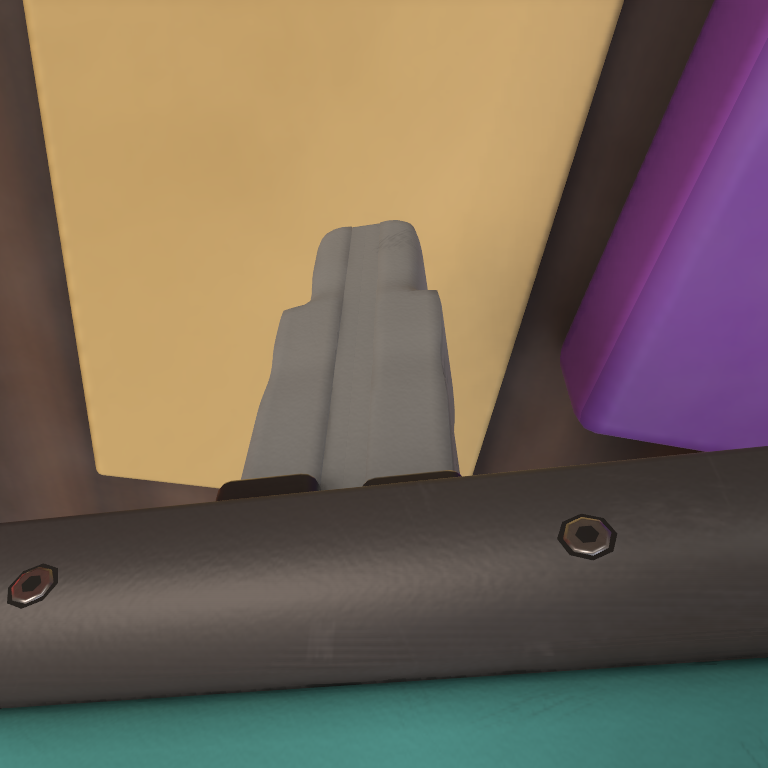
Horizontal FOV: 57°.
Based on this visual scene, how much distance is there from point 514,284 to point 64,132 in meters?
0.130

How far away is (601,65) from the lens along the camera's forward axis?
0.564ft

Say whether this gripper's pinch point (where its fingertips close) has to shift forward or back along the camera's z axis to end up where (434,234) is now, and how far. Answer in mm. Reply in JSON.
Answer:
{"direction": "forward", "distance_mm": 49}

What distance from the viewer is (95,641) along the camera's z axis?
6.0cm

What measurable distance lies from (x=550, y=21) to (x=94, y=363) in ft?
0.553

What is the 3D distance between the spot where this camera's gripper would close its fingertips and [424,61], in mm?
58

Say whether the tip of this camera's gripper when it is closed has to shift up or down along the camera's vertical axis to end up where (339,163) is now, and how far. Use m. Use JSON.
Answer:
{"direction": "up", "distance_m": 0.033}

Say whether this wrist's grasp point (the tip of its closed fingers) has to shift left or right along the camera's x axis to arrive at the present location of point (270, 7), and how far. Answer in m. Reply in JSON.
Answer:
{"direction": "left", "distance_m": 0.025}

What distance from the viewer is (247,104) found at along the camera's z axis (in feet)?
0.586

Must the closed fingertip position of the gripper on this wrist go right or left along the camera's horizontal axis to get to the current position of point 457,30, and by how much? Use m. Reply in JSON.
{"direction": "right", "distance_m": 0.019}

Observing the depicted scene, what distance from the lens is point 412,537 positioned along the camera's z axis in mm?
63

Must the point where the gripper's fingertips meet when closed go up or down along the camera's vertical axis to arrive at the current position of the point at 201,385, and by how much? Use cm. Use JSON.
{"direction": "down", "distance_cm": 2.6}

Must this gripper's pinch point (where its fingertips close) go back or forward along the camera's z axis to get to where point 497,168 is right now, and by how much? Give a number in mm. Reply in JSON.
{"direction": "forward", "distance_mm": 37}

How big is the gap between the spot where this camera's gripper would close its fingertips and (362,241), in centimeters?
1.3

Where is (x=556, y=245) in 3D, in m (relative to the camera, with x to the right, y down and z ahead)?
(0.051, -0.041, 0.208)

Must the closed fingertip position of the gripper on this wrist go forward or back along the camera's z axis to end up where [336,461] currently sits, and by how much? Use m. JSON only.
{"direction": "back", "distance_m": 0.060}

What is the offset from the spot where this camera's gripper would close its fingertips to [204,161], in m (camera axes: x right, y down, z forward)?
(-0.046, -0.034, 0.038)

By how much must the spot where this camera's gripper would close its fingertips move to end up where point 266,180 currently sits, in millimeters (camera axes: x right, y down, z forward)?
(-30, -30, 41)

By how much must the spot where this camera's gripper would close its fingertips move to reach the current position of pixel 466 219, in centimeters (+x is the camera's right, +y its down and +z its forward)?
(2.5, -2.1, 4.6)

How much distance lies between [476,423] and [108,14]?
6.30 inches
